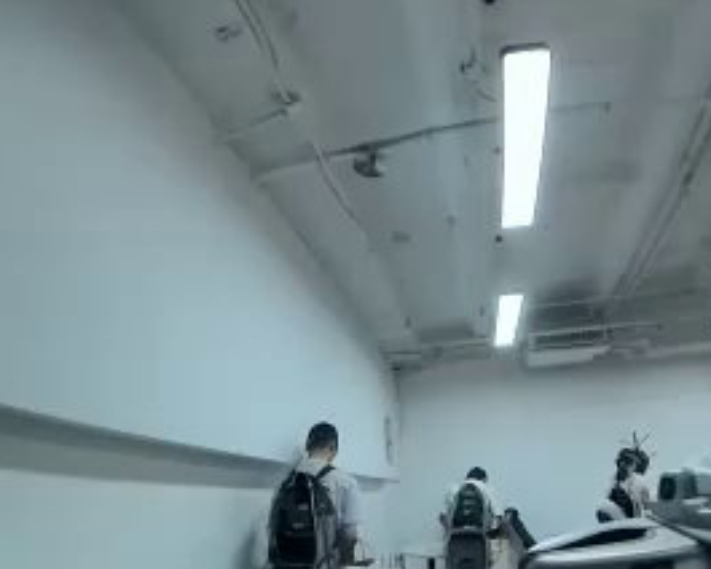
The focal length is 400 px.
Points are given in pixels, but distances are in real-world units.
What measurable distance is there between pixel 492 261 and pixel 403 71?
7.013 ft

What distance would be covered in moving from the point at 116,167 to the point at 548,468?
516.1cm

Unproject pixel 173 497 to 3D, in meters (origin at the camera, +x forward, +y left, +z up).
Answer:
(1.374, 0.745, -0.830)

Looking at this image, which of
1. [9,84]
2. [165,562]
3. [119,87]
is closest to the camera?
[9,84]

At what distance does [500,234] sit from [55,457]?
3427 millimetres

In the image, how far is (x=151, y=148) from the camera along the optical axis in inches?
62.60

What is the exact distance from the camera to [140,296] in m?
1.352

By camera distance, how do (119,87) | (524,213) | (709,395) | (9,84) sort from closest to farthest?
(9,84) < (119,87) < (524,213) < (709,395)

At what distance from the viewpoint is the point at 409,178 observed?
287.6 centimetres

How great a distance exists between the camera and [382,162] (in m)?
2.210

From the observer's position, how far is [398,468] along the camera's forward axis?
15.439 ft

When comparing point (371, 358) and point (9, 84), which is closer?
point (9, 84)

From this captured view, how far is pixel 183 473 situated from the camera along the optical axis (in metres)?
1.480

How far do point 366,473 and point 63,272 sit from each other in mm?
3103

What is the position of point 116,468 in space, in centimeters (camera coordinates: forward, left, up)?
(117.5, 84.4, -60.5)

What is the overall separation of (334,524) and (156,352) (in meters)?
1.235

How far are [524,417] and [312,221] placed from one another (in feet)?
12.212

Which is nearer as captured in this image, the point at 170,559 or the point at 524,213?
the point at 170,559

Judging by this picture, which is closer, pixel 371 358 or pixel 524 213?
pixel 524 213

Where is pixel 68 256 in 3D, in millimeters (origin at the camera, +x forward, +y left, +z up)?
(1088, 855, 126)

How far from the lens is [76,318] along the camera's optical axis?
3.492 feet

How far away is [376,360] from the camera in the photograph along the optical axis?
451.7 centimetres

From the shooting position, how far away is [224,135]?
2.081 metres
